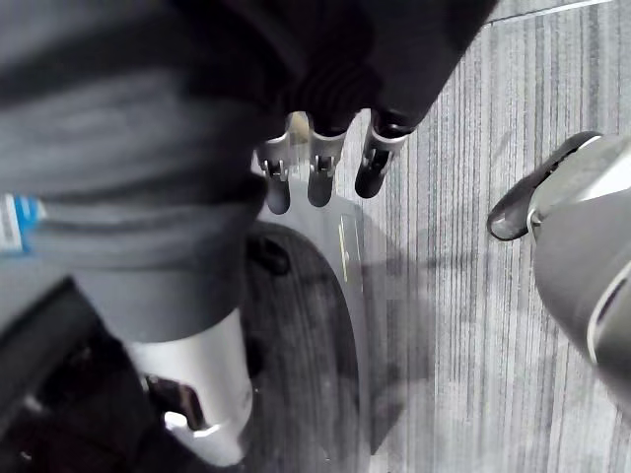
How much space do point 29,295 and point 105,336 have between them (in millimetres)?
36

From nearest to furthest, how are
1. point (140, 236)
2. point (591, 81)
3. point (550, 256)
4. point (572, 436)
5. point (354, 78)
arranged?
point (140, 236) < point (354, 78) < point (550, 256) < point (591, 81) < point (572, 436)

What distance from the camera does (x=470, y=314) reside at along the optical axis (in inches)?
20.73

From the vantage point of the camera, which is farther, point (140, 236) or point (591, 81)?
point (591, 81)

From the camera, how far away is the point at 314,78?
2.69 inches

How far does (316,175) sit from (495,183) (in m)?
0.437

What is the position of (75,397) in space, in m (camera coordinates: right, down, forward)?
(-0.101, 0.064, 0.128)

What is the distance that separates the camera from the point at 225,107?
47 mm

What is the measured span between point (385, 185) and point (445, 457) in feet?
1.772

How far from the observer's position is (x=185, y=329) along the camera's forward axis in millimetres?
65

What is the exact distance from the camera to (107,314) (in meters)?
0.058

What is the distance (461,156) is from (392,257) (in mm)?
208

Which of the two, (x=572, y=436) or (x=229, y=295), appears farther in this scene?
(x=572, y=436)

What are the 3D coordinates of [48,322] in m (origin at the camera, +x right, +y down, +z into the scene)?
(-0.109, 0.030, 0.124)

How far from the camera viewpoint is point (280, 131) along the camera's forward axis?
0.208 ft

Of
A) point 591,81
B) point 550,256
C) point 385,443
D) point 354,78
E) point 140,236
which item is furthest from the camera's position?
point 385,443

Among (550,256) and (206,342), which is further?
(550,256)

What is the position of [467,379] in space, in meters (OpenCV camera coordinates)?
(0.292, 0.236, 0.545)

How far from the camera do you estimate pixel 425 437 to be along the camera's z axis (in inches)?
23.25

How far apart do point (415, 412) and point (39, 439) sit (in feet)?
2.044

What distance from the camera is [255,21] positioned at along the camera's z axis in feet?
0.150

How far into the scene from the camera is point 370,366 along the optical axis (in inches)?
24.10

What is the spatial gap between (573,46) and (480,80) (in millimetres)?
125
